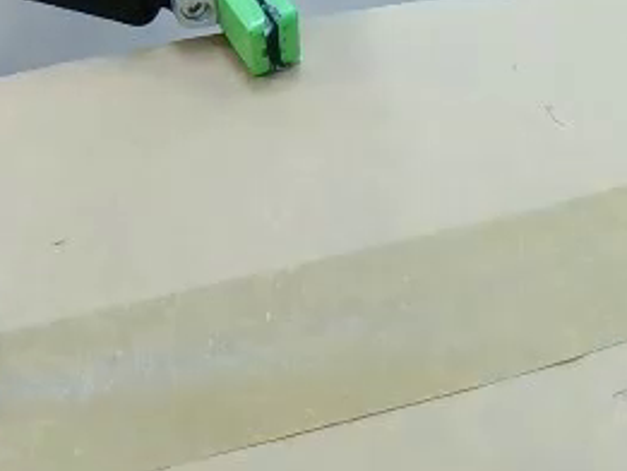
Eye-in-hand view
What's the range from the camera to the spot at (128, 400)? -> 179 mm
What's the range from the camera to the spot at (202, 92)? -> 255 mm
What's the range from the camera to the spot at (387, 380)? -> 180 mm
What's the range from the camera to the spot at (548, 282)? -> 196 mm
What's the range from the camera to the spot at (142, 236)? -> 211 mm
What's the range from the camera to the spot at (133, 157)? -> 232 mm
How distant is the spot at (133, 157) from the spot at (202, 92)? -> 35 mm
